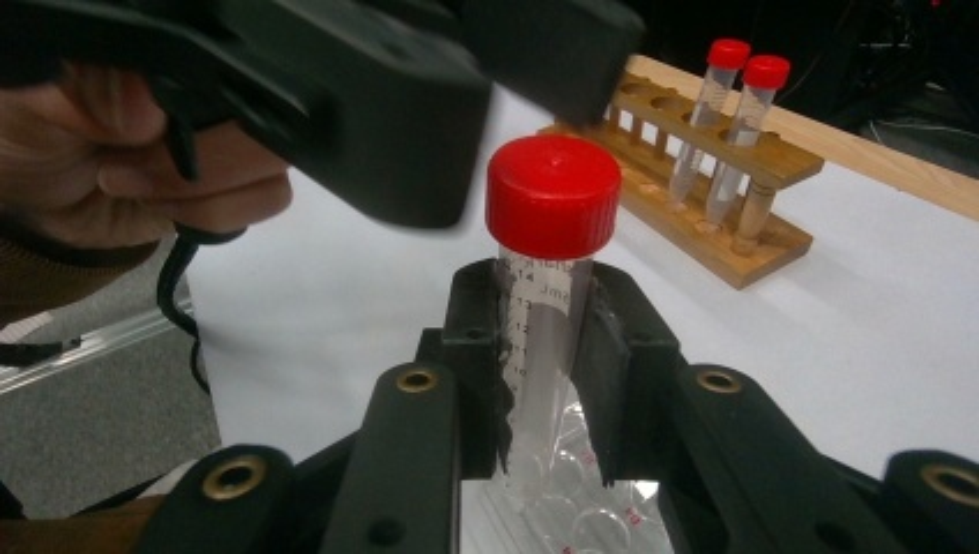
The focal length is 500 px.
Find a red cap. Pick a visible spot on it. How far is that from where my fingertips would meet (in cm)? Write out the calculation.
Where the fingertips would meet: pixel (528, 306), depth ≈ 11.2 cm
Red cap: pixel (555, 176), depth ≈ 6.3 cm
Ahead = object depth - fingertip depth = 6.3 - 11.2 = -4.9 cm
Right of the fingertips ≈ 0.0 cm
Down from the fingertips ≈ -1.9 cm
Straight-line distance = sqrt(ahead^2 + right^2 + down^2) = sqrt((-4.9)^2 + 0.0^2 + (-1.9)^2) = 5.3 cm
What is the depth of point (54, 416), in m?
1.08
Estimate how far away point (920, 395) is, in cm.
26.0
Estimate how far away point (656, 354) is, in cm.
7.2
